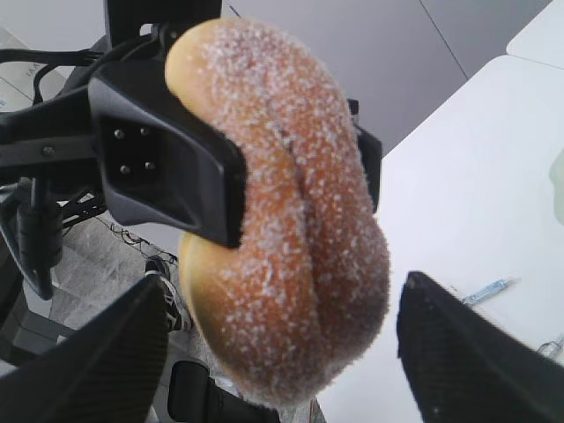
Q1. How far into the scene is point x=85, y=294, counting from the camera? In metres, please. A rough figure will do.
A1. 3.27 metres

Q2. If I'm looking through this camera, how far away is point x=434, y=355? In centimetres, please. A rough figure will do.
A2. 10 centimetres

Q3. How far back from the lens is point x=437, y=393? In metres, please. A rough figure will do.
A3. 0.10 metres

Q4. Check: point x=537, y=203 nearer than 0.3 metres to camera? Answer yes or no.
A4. no

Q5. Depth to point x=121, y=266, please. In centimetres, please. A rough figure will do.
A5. 315 centimetres

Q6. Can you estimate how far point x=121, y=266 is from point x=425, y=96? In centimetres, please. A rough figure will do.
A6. 247 centimetres

